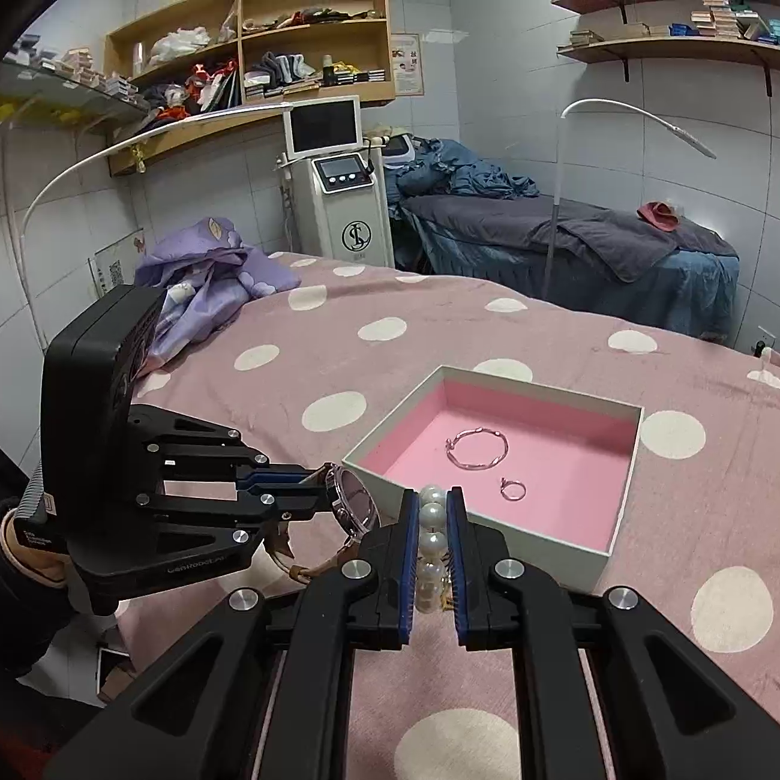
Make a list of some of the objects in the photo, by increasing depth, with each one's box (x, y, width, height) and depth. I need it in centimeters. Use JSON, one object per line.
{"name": "pink and white box", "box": [343, 366, 300, 226], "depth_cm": 26.9}
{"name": "purple fabric", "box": [134, 217, 167, 157], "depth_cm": 54.2}
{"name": "red cloth", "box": [637, 202, 42, 30], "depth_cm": 73.1}
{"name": "blue massage bed", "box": [401, 209, 339, 134], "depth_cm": 73.9}
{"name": "gray blanket", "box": [401, 195, 336, 88], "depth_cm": 74.2}
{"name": "white beauty machine", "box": [281, 96, 113, 172], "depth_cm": 125.4}

